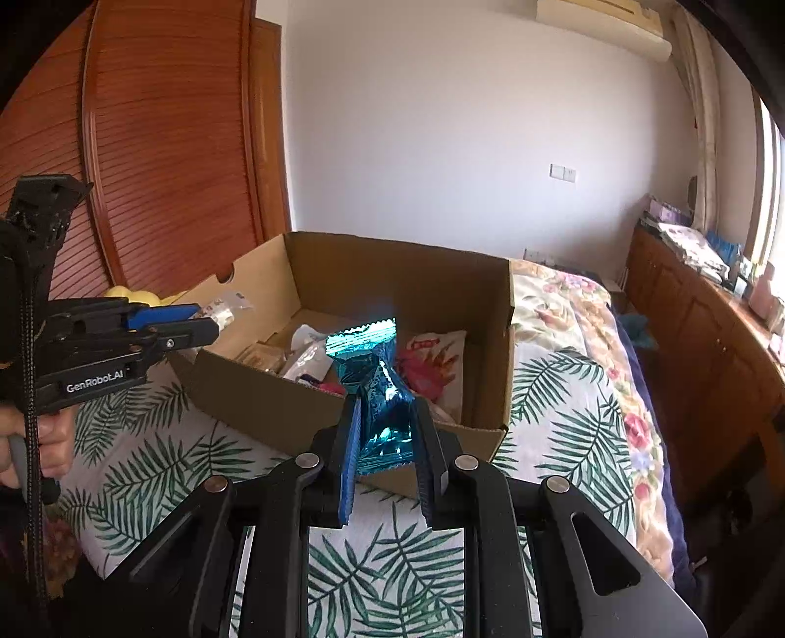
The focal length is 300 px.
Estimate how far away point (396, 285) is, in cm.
37.9
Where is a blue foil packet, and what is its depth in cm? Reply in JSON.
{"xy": [363, 353], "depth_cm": 12.5}
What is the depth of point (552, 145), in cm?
138.5
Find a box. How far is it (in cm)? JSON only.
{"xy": [325, 282], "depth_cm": 41.4}
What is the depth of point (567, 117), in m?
1.236
